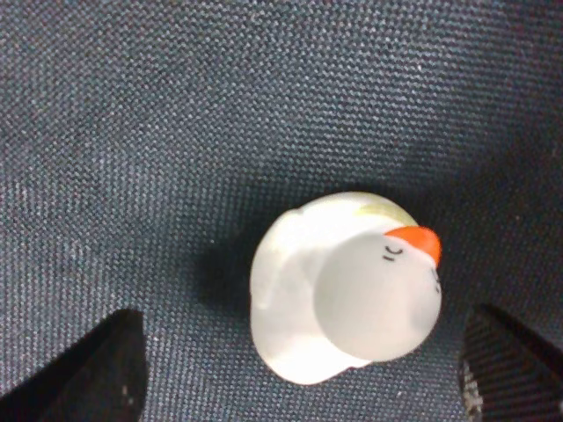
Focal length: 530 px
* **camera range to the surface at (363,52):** 5 inches
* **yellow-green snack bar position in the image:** no yellow-green snack bar in view
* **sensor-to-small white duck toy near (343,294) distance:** 4 inches
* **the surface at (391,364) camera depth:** 6 inches
